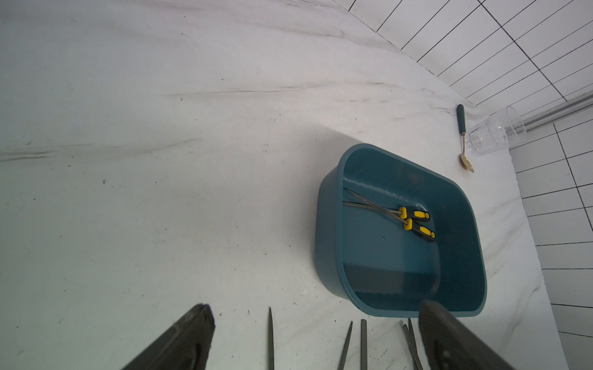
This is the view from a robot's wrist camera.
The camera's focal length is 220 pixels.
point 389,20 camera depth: 45.8 cm.
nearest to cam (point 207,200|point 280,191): Point 207,200.
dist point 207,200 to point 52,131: 12.1 cm.
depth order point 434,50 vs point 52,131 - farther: Point 434,50.
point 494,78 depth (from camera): 54.3 cm.
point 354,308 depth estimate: 25.7 cm.
